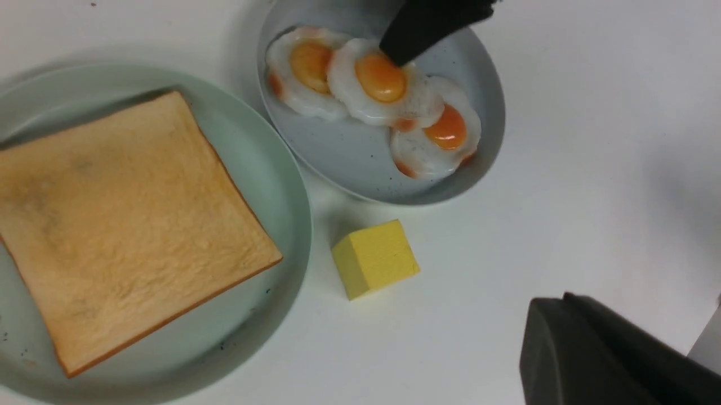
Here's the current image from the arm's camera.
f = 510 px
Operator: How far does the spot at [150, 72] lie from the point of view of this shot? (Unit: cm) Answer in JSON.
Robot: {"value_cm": 30}
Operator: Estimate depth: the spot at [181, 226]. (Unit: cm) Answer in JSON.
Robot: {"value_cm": 27}
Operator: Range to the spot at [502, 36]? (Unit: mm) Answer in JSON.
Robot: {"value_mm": 444}
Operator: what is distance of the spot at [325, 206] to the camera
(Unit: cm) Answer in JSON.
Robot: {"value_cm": 33}
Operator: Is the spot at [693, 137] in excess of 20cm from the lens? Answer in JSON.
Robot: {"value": true}
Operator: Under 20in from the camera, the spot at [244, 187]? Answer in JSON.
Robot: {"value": true}
